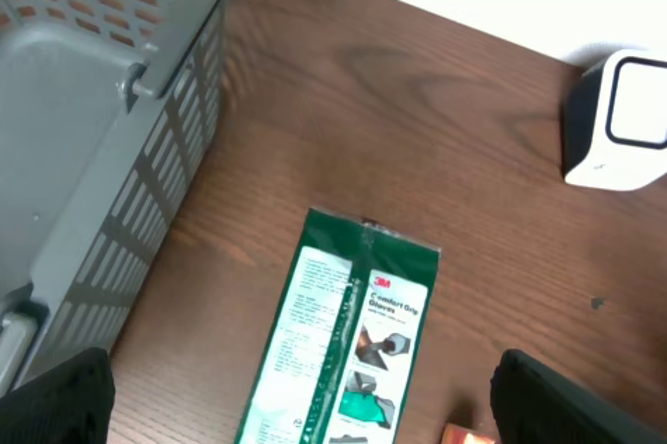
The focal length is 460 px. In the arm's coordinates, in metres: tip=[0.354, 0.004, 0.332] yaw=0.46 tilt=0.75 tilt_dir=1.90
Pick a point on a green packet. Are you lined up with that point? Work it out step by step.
Green packet: at (326, 403)
Spot straight below the gripper: (254, 351)
Gap right in the picture ~ 0.065 m
Gap up in the picture ~ -0.045 m
Picture right, in the arm's axes = (cos(yaw), sin(yaw)) = (cos(0.46), sin(0.46)) = (0.896, 0.444)
Picture up, in the arm's axes = (-sin(yaw), cos(yaw)) = (-0.444, 0.896)
Move = gap right * picture right + gap up * picture up = 0.065 * (0.896, 0.444) + (-0.045) * (-0.444, 0.896) = (0.078, -0.011) m
Target = tip + move = (0.354, 0.004) + (0.078, -0.011) = (0.432, -0.007) m
Length of the move = sqrt(0.078**2 + (-0.011)**2) = 0.079 m
Lined up (within 0.02 m)? 0.079 >= 0.02, so no
